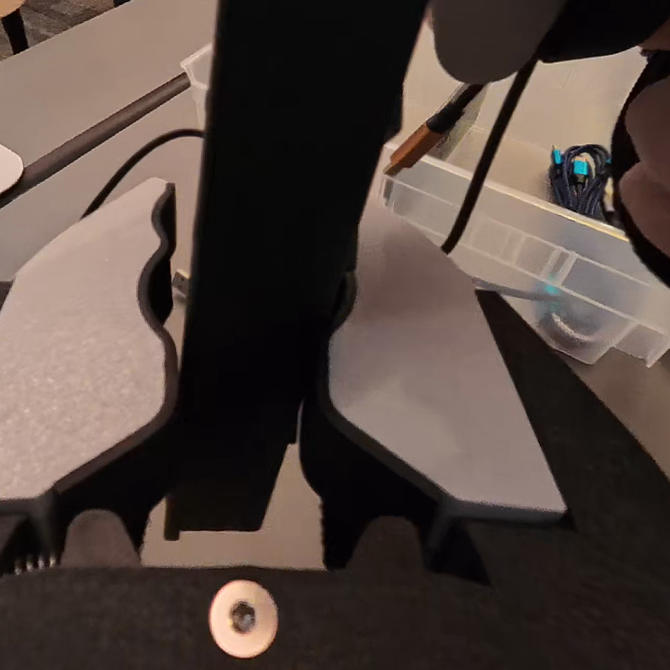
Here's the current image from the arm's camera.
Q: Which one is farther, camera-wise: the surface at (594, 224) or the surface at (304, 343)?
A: surface at (594, 224)
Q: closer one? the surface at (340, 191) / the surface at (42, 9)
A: surface at (340, 191)
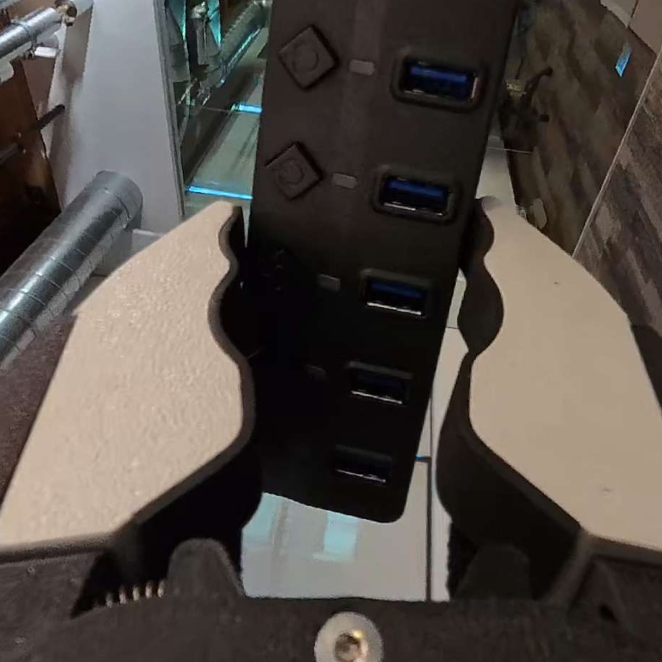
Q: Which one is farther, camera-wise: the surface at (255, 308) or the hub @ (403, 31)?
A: surface at (255, 308)
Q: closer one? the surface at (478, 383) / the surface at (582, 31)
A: surface at (478, 383)
